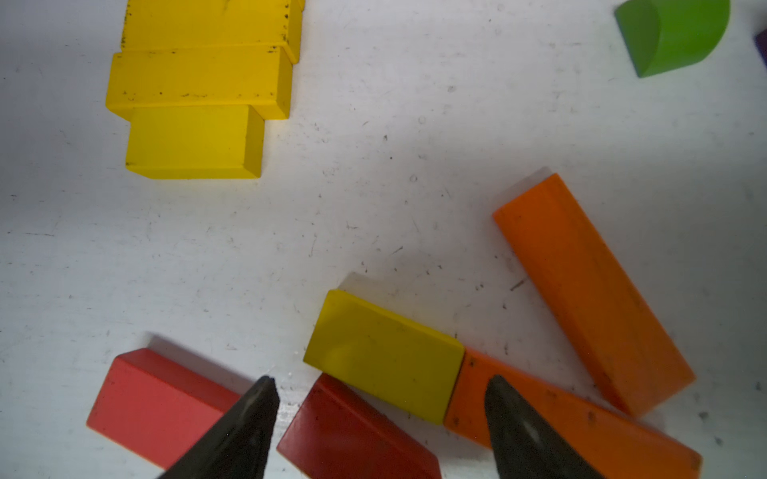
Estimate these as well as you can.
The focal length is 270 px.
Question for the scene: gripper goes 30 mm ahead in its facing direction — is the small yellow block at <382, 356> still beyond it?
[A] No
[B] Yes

[A] No

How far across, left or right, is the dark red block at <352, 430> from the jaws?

Left by 0.5 in

